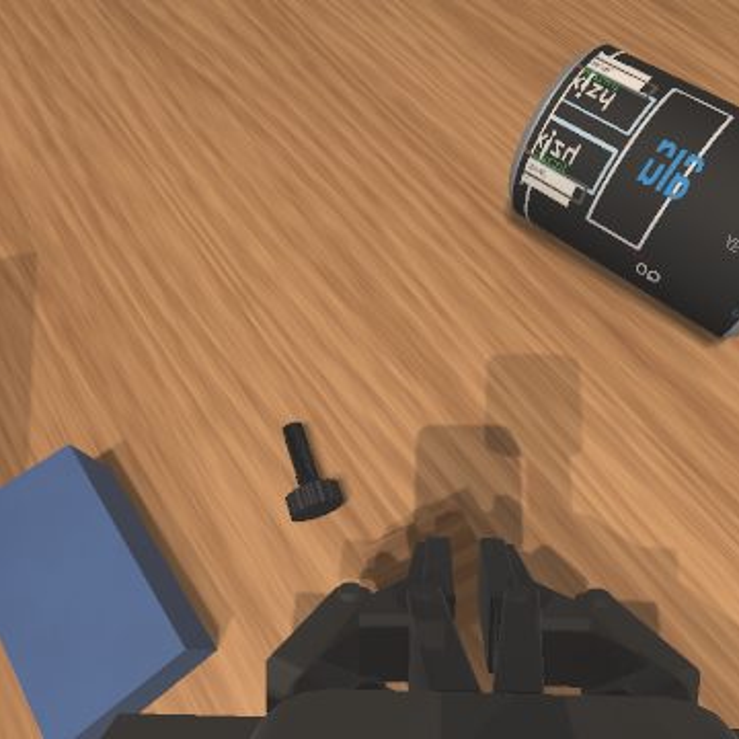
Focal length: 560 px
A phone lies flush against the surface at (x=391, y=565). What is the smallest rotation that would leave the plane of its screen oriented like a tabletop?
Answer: 0 deg.
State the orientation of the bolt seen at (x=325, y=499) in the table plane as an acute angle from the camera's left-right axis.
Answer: 71 deg.
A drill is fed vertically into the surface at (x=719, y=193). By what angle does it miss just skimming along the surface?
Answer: 54 deg.
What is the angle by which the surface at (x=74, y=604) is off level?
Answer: 0 deg.
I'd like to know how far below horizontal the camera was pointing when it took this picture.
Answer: 63 deg.
